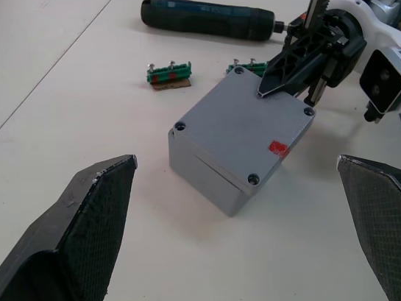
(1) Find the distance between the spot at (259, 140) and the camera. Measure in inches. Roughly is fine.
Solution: 8 in
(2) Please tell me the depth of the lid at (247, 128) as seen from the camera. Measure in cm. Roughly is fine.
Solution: 20 cm
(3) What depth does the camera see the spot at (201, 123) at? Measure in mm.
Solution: 199 mm
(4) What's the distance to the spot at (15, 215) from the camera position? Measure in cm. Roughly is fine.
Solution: 21 cm
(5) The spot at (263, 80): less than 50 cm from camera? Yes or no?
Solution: yes
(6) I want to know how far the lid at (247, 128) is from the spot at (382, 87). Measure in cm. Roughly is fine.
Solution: 12 cm
